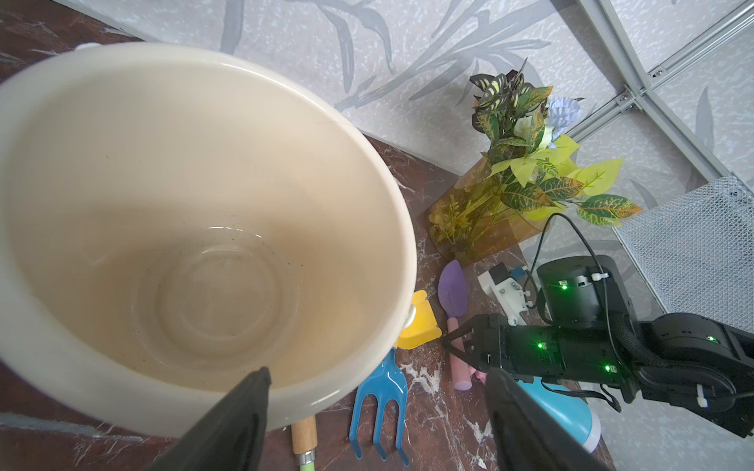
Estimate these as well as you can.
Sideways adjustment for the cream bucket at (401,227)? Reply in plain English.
2.1 cm right to line up with the cream bucket.
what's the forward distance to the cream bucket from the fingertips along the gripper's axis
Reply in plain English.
The cream bucket is 12.1 cm ahead.
